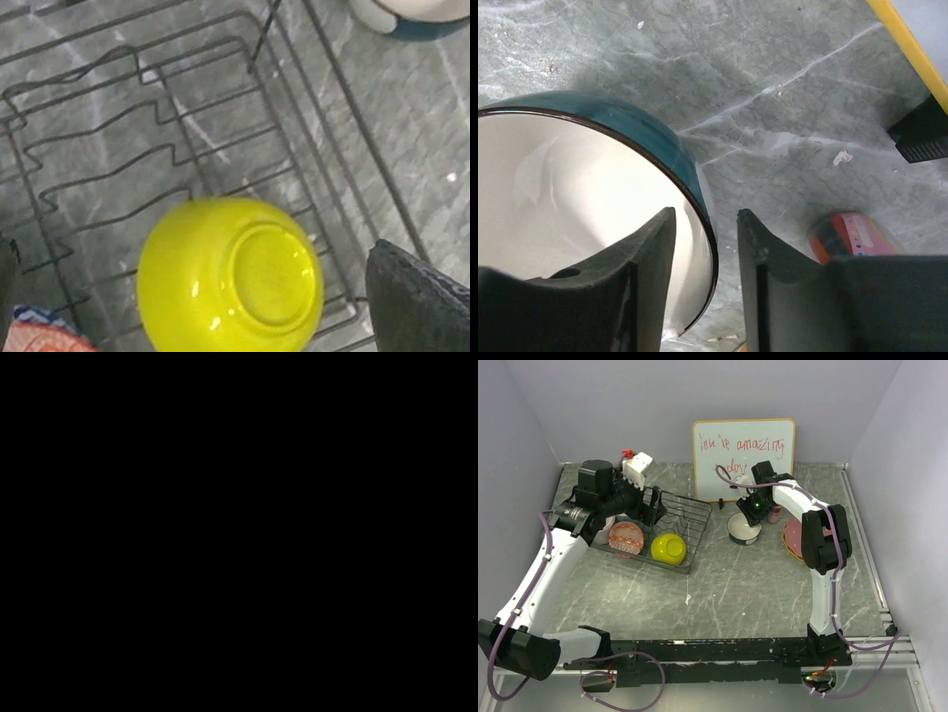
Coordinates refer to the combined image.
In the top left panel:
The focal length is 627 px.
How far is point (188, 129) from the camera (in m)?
0.45
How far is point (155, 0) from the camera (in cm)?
46.4
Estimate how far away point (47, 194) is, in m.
0.43
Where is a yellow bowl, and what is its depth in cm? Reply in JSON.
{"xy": [228, 290], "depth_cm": 31.8}
